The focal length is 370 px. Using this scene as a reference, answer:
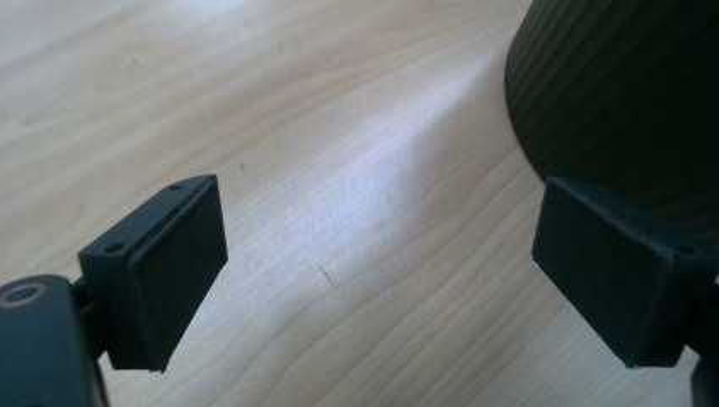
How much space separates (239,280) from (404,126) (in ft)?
0.385

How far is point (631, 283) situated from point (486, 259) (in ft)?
0.367

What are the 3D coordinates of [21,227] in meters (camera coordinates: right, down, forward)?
(-0.162, 0.011, 0.176)

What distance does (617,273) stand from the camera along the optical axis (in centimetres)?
7.5

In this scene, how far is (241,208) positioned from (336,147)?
0.059 m

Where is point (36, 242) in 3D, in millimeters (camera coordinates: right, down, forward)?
(-153, 19, 174)

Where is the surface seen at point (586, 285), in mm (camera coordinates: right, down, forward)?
(52, 19, 84)

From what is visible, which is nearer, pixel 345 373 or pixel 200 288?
pixel 200 288

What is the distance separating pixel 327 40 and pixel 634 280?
20.2 cm

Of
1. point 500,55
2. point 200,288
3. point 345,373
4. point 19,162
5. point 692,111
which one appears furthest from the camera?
point 500,55

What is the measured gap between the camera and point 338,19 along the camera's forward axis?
0.228 metres

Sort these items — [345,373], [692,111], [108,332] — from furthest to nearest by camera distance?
[345,373], [692,111], [108,332]

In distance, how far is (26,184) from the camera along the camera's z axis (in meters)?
0.183

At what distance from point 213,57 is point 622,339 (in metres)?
0.226

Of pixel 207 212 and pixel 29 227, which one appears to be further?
pixel 29 227

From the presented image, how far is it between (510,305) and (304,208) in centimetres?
11.1

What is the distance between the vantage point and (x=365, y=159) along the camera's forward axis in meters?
0.197

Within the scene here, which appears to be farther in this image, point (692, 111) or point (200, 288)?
point (692, 111)

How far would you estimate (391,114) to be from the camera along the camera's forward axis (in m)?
0.207

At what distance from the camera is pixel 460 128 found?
0.678 feet

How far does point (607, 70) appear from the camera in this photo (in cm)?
14.1

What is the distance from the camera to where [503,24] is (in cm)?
23.4

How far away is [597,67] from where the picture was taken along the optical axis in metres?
0.145
